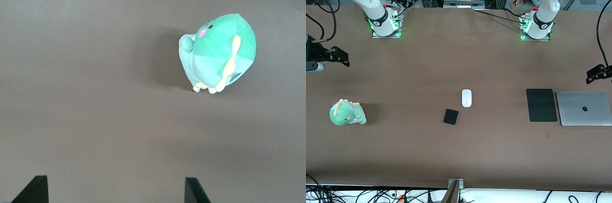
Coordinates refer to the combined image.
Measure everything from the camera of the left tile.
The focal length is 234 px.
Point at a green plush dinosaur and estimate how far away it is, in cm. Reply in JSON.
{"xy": [218, 53], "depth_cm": 37.7}
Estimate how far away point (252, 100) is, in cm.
56.0
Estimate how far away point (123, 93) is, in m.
0.572
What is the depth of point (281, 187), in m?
0.595
